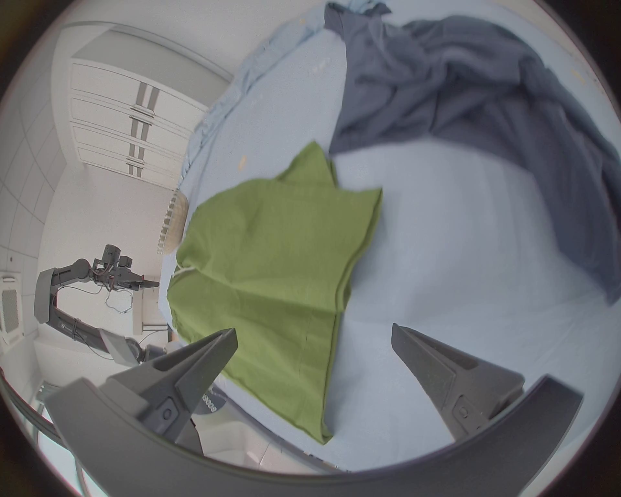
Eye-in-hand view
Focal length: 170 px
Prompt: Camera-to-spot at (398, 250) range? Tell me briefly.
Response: About 4.2 inches.

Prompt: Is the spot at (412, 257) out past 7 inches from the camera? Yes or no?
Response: No.

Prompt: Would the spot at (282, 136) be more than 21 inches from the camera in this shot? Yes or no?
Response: No.

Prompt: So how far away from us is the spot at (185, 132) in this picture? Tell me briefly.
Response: About 43.4 inches.

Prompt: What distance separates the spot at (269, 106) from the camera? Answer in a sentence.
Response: That's 11.4 inches.

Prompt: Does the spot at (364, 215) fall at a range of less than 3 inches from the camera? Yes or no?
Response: No.

